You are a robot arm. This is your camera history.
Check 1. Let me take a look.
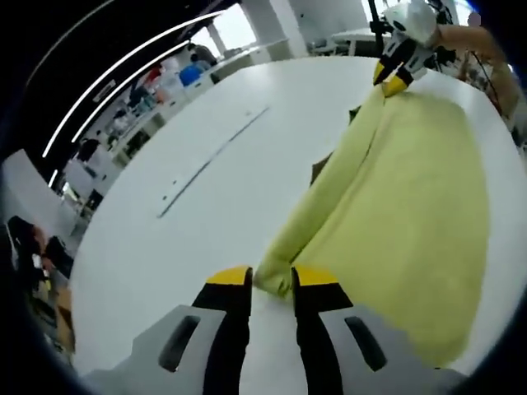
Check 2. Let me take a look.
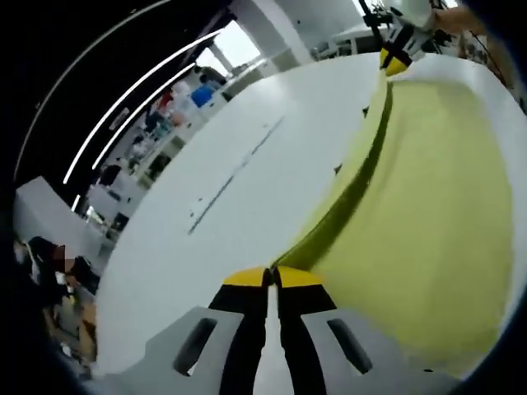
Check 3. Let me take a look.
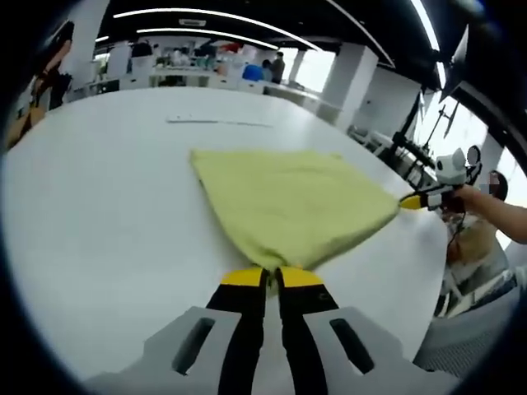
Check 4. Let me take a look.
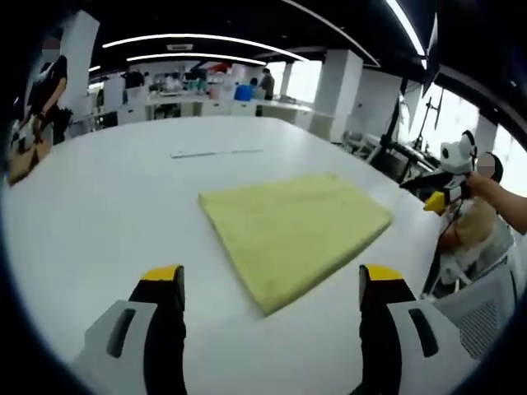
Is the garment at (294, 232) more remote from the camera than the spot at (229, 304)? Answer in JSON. {"result": true}
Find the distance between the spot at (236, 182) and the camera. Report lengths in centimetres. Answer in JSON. {"result_cm": 37.3}
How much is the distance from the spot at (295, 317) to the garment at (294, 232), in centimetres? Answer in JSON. {"result_cm": 13.6}
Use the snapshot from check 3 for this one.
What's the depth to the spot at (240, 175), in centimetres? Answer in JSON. {"result_cm": 23.3}
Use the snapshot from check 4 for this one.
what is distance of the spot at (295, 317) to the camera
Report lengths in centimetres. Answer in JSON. {"result_cm": 15.4}
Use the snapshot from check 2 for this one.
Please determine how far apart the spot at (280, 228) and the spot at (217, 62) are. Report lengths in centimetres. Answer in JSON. {"result_cm": 596.0}
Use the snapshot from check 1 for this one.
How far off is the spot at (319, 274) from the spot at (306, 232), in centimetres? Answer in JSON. {"result_cm": 4.9}
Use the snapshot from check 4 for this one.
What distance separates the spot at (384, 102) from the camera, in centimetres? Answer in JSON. {"result_cm": 326.4}
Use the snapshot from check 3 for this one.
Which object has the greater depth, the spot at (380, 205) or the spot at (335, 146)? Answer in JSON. {"result": "spot at (335, 146)"}
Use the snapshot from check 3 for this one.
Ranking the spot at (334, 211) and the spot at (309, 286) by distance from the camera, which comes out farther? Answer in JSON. {"result": "spot at (334, 211)"}
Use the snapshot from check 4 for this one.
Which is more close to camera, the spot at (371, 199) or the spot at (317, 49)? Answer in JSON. {"result": "spot at (371, 199)"}
